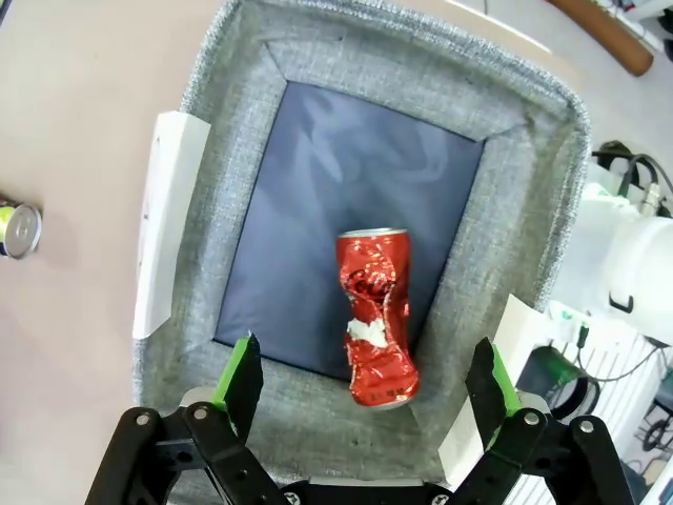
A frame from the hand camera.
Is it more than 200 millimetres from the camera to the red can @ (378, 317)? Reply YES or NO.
YES.
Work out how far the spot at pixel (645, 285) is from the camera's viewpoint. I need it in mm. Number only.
251
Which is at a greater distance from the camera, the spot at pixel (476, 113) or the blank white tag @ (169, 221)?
spot at pixel (476, 113)
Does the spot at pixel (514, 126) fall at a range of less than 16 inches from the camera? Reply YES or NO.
YES.
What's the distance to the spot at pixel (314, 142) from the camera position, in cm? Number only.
26.9
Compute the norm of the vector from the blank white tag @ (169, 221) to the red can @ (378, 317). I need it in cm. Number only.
14.3
